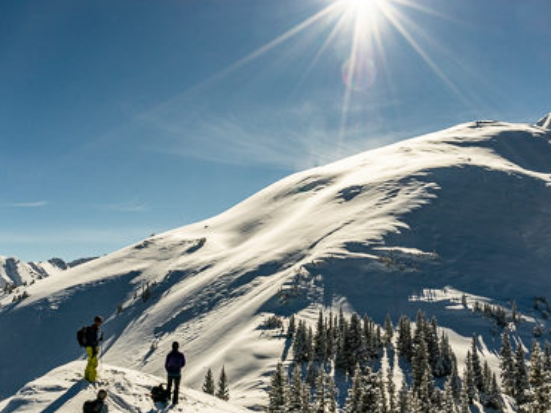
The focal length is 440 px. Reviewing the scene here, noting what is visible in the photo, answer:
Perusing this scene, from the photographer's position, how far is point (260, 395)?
62.5 metres

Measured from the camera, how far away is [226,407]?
910 inches

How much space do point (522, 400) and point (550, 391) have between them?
2330 inches

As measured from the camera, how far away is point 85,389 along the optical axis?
19.0 metres

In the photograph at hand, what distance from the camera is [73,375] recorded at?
21690 mm

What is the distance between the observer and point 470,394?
2701 inches

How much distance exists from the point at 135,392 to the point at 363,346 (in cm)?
6506

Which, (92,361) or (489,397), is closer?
(92,361)

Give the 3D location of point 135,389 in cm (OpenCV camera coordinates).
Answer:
(-640, 857, 2053)

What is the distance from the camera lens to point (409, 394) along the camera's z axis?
44.9m

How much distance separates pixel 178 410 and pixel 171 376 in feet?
4.91

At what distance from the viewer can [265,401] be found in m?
59.4

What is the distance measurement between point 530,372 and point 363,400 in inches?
629

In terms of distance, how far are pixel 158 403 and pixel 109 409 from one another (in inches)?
106

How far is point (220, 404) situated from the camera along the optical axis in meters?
23.7

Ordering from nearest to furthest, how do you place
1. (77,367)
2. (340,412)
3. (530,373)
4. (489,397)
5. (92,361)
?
(92,361) → (77,367) → (530,373) → (340,412) → (489,397)

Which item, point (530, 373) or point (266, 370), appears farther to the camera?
point (266, 370)

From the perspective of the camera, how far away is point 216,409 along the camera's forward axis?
841 inches

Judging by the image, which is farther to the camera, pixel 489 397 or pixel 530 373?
pixel 489 397

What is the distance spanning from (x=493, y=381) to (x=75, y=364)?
7099 cm

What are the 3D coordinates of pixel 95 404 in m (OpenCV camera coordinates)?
(-5.46, 6.14, 13.65)

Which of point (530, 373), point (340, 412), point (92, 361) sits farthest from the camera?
point (340, 412)

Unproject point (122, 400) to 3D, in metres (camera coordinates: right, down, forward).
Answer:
(-6.31, 8.15, 18.51)
